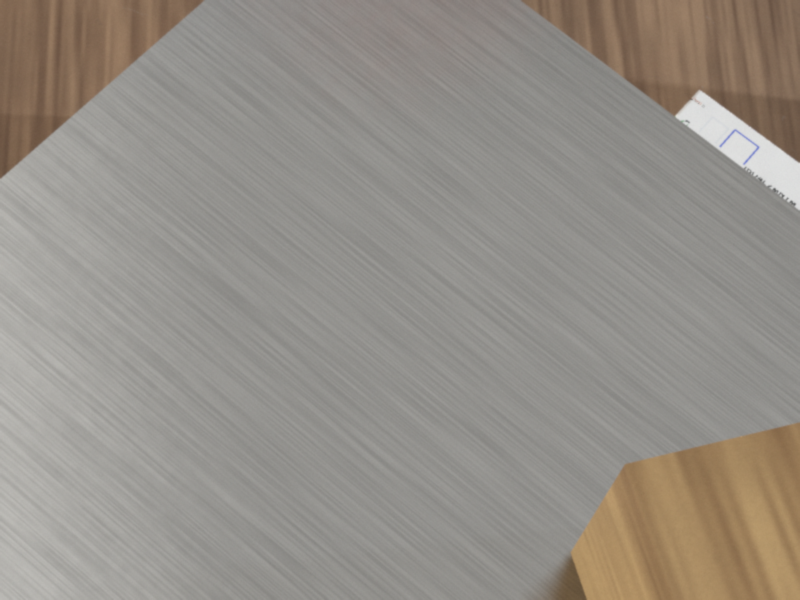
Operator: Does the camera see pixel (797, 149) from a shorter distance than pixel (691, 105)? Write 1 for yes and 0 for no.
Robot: 0
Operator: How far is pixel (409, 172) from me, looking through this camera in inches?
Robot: About 17.2 inches from the camera.
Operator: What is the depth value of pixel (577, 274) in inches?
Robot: That's 17.0 inches.
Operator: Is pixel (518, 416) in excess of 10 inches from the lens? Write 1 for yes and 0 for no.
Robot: 1
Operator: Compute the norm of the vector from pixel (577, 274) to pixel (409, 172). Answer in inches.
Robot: Best guess: 1.7 inches.
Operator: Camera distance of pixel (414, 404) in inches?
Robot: Roughly 16.2 inches from the viewpoint.
